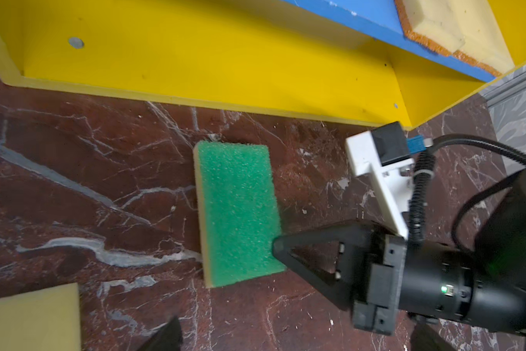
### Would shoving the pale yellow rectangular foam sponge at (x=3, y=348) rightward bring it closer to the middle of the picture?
Yes

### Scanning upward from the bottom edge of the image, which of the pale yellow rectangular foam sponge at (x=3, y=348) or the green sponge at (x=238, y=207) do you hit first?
The pale yellow rectangular foam sponge

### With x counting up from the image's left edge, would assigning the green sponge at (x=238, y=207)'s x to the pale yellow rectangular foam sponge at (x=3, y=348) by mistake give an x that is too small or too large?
Too large

